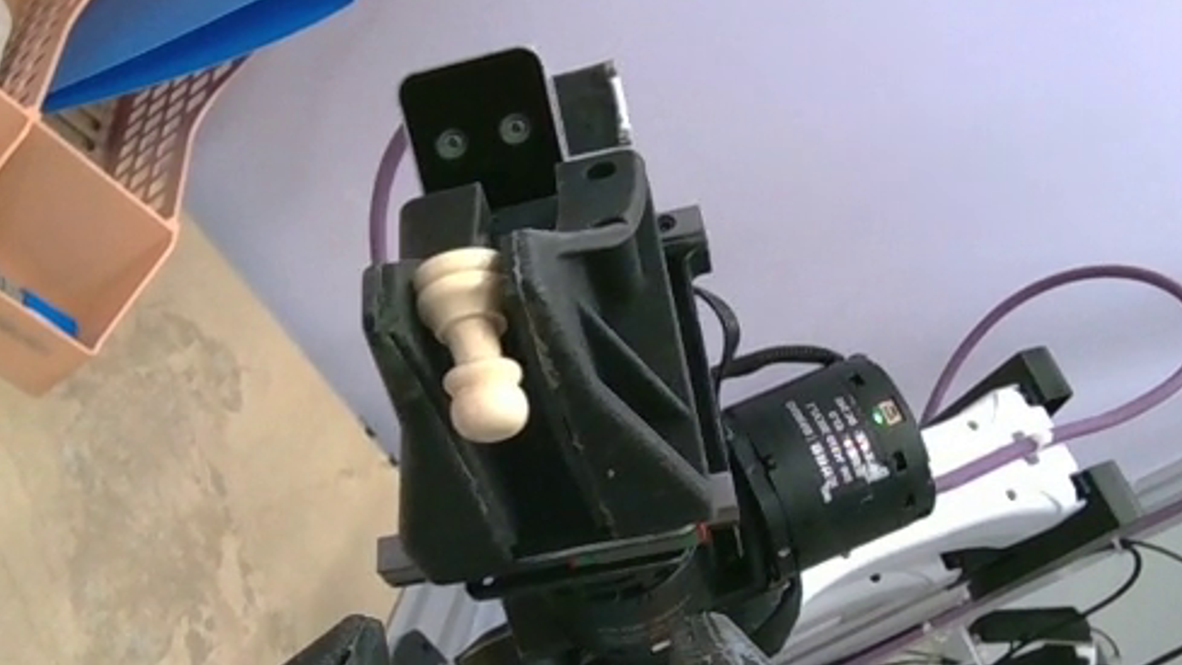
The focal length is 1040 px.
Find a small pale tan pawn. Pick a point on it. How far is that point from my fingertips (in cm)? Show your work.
Where the fingertips would meet: at (541, 639), depth ≈ 14.8 cm
Small pale tan pawn: at (455, 276), depth ≈ 15.1 cm
Ahead = object depth - fingertip depth = 15.1 - 14.8 = 0.3 cm
Right of the fingertips ≈ -1.3 cm
Down from the fingertips ≈ -5.2 cm
Straight-line distance = √(ahead² + right² + down²) = √(0.3² + (-1.3)² + (-5.2)²) = 5.4 cm
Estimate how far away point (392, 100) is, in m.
0.71
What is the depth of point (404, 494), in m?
0.19
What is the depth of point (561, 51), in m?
0.69
